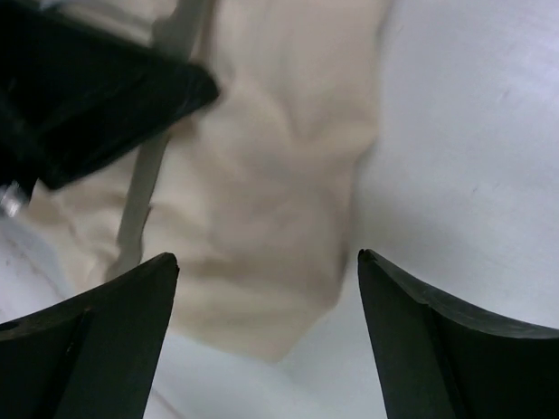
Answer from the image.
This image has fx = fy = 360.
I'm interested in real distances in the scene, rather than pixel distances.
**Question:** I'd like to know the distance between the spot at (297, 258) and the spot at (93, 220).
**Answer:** Approx. 13 cm

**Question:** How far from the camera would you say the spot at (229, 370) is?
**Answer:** Approx. 25 cm

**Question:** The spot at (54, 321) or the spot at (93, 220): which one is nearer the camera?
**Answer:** The spot at (54, 321)

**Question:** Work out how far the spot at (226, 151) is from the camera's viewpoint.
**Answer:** Approx. 20 cm

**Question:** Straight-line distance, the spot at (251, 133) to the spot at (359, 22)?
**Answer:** Approx. 7 cm

